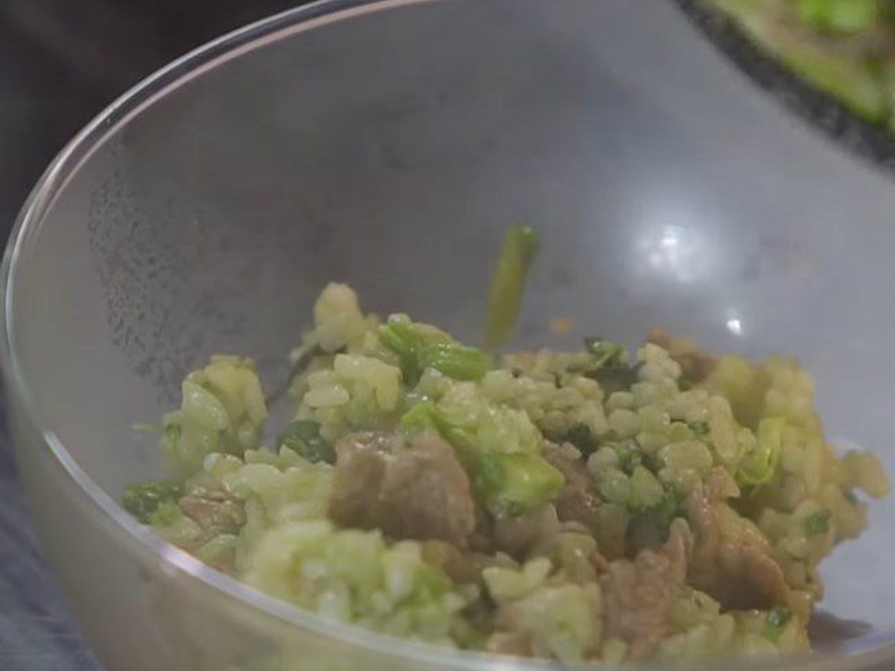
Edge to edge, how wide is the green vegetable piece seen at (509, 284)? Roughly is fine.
7 millimeters
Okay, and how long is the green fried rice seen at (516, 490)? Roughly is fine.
132 millimeters
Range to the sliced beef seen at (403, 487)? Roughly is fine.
401 millimeters
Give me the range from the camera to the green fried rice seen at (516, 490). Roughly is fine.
413 millimeters
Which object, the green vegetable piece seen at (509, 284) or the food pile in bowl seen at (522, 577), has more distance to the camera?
the green vegetable piece
